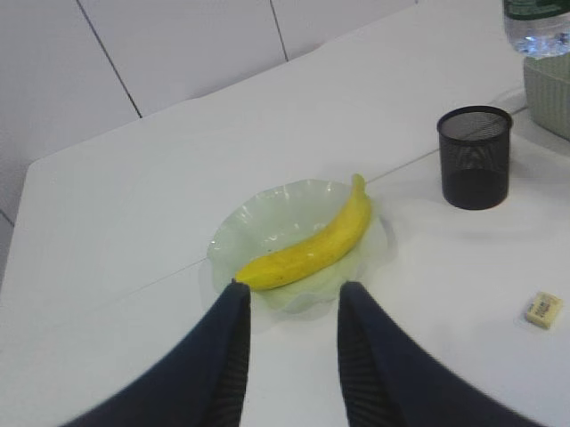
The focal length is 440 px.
In the pointing direction, the distance still to close between the jaws and the pen holder at (475, 156) is 0.389 m.
The eraser at (543, 309) lies roughly 0.389 m from the fingertips.
The TCP must translate sideways to align with the pen holder at (475, 156), by 0.212 m right.
